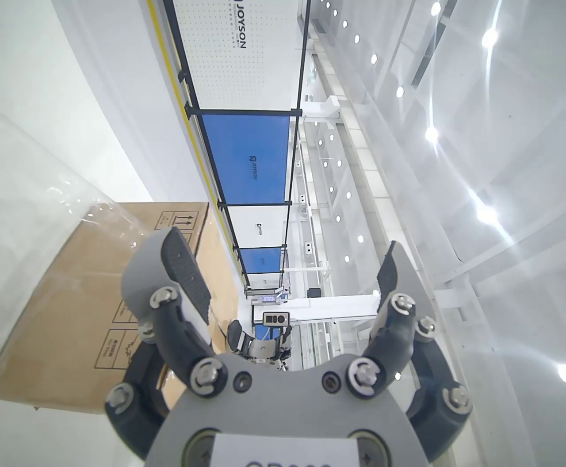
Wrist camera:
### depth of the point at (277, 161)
2.67 metres.

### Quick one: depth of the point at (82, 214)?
0.27 metres.

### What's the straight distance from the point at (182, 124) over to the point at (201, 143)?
0.42 metres.

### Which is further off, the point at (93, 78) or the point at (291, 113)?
The point at (291, 113).

